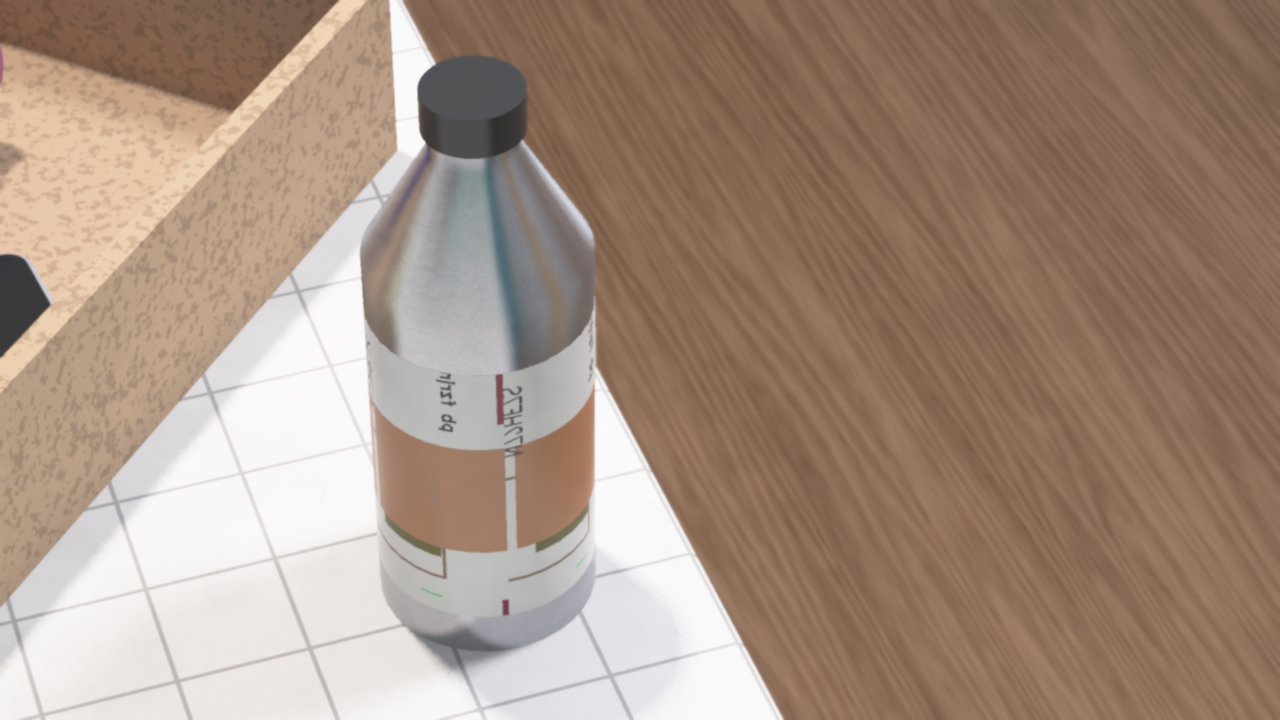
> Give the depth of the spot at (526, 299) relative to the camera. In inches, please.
34.8
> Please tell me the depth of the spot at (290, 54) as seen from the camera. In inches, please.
42.1
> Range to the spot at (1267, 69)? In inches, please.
105.1
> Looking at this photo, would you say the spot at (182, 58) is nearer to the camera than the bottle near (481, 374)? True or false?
false
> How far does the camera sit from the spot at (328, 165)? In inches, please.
43.5
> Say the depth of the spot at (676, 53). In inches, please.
105.5
